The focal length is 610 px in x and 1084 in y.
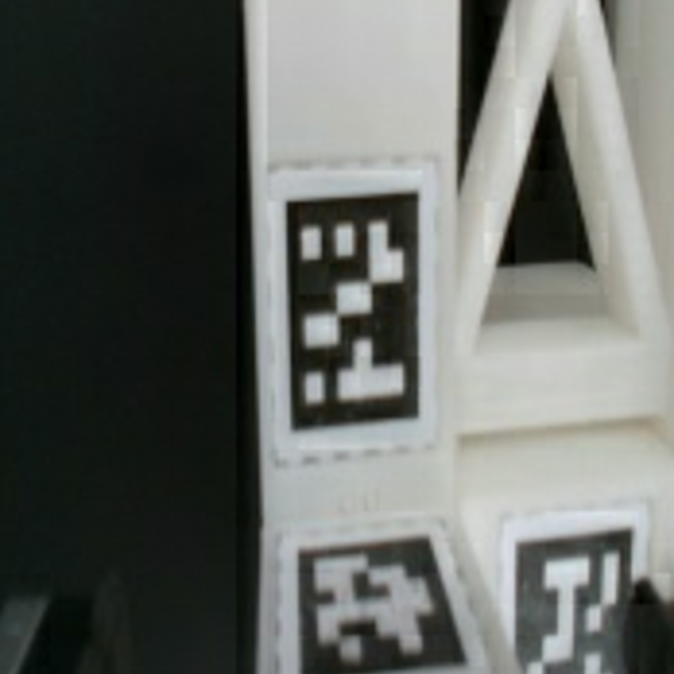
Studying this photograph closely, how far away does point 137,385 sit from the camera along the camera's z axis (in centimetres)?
19.0

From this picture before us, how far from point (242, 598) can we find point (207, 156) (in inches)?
3.24

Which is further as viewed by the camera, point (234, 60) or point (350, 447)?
point (234, 60)

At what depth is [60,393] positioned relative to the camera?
18.8cm

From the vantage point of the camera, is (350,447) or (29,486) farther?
(29,486)

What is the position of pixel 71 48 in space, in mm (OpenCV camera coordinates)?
(-77, -47, 176)

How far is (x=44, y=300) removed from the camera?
0.185 meters

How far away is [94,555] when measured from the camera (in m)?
0.196

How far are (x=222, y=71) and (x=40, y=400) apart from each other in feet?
0.261

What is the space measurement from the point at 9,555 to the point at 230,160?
99mm

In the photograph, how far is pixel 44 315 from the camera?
185 mm

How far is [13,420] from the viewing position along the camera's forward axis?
0.618ft

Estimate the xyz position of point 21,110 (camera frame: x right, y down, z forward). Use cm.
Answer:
(-9.2, -3.7, 17.7)

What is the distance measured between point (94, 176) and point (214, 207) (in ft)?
0.116

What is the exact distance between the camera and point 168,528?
0.197 meters

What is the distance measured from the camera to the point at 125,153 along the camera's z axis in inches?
7.14

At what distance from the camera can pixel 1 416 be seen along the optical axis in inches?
7.40

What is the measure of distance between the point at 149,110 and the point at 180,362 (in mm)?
44

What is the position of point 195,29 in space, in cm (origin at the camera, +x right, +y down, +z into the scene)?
(-4.1, -5.1, 17.9)

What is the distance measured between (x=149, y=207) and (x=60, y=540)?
6.7cm

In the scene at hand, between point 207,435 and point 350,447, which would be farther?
point 207,435
